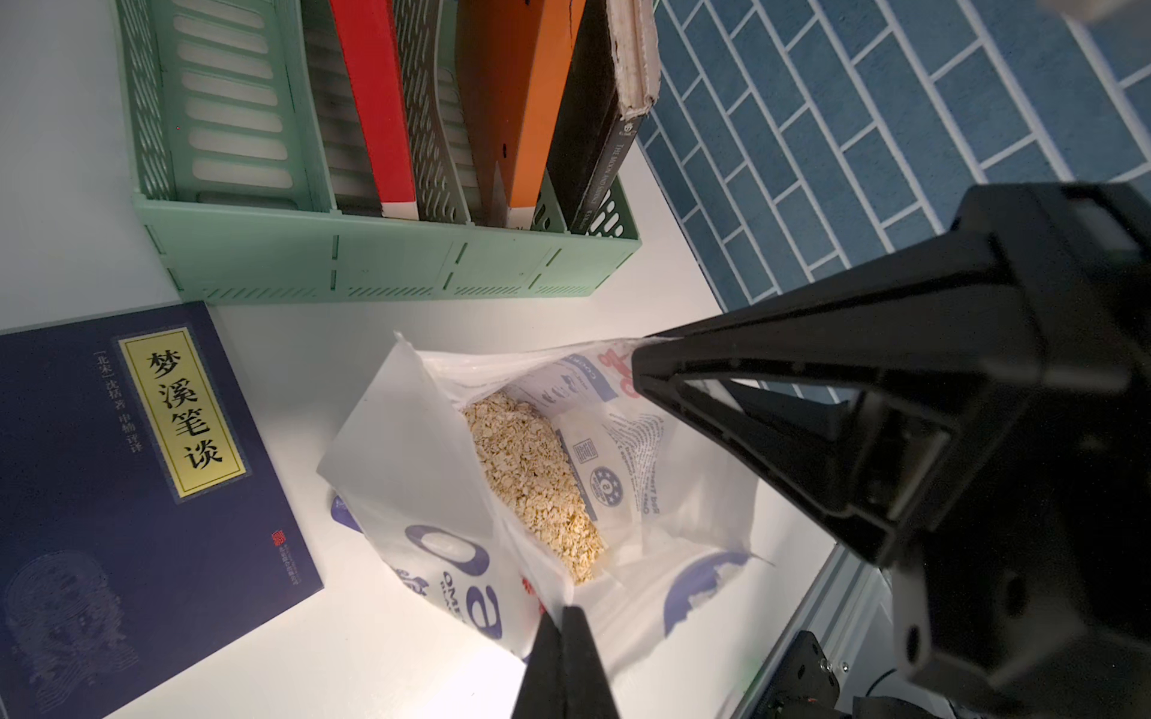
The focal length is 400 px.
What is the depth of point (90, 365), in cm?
21.9
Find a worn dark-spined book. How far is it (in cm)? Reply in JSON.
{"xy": [591, 154], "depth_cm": 24.9}
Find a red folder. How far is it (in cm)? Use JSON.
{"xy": [374, 106], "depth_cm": 18.1}
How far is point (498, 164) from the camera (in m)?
0.286
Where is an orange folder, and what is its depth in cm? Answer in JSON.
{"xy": [517, 106], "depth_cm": 22.9}
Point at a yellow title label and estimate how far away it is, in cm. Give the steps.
Pixel: (184, 414)
Opposite edges: (153, 334), (213, 485)
Size in the image = √((213 − 153)² + (485 − 334)²) = 162 px
True size ≈ 9.1 cm
Depth = focal length × true size ÷ size in the image = 400 × 9.1 ÷ 162 = 22.5 cm
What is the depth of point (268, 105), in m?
0.307
